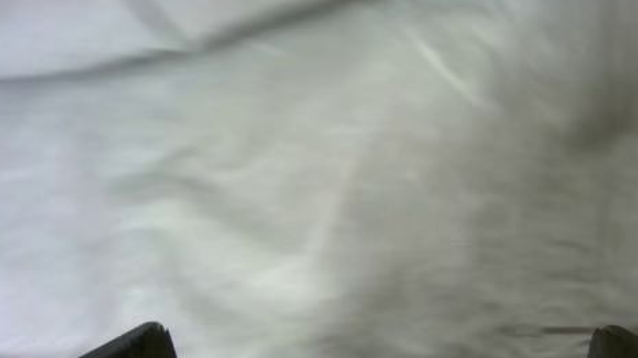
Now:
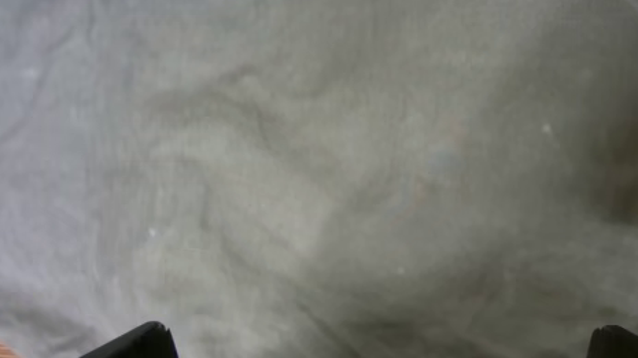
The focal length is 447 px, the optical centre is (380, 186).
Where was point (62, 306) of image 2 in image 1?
out of view
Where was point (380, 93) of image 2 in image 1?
[290, 158]
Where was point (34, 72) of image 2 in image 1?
[19, 171]
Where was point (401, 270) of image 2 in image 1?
[331, 296]
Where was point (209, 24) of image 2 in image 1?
[152, 118]
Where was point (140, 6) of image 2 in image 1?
[97, 110]
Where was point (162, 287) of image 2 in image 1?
hidden
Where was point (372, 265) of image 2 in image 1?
[309, 294]
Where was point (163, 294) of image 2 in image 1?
hidden
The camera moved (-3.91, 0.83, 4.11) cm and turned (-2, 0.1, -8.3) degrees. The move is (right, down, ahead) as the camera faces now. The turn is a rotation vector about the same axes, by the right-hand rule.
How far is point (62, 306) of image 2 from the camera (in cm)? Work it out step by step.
In image 1: out of view, so can't triangulate
Depth by eye: about 25.4 cm
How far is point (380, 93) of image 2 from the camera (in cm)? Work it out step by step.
In image 1: (290, 158)
Lens distortion: small
Corrected for the turn = (290, 158) rotated by (2, -0.1, 8.3) degrees = (295, 130)
Parallax in x = 295 - 380 = -85 px
Pixels from centre = 295 - 380 = -85 px
Depth = (focal length * move right - pixels from centre * move ahead) / parallax = (447 * (-3.91) - (-85) * 4.11) / (-85) = (-1747.77 - (-349.35)) / (-85) = -1398.42 / (-85) = 16.5 cm
